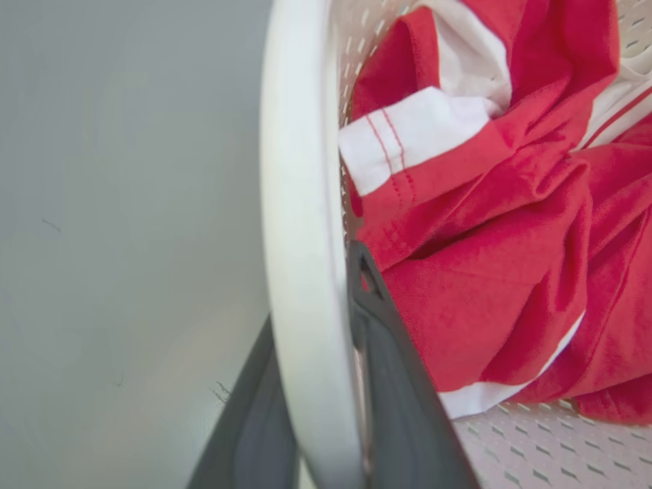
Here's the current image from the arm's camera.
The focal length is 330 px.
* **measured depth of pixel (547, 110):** 12 cm.
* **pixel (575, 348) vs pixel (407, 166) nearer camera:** Pixel (407, 166).
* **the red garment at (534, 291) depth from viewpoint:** 13 cm.
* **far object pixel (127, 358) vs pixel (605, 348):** Pixel (127, 358).
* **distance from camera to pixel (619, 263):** 12 cm.
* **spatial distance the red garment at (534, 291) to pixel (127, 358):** 21 cm.
